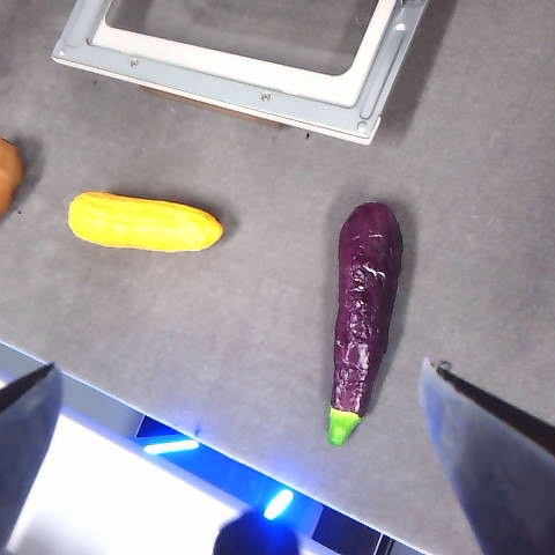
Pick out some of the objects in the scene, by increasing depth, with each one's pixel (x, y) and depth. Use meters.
purple eggplant: [370, 242], 0.347 m
gray metal frame: [359, 123], 0.354 m
yellow corn cob: [104, 219], 0.414 m

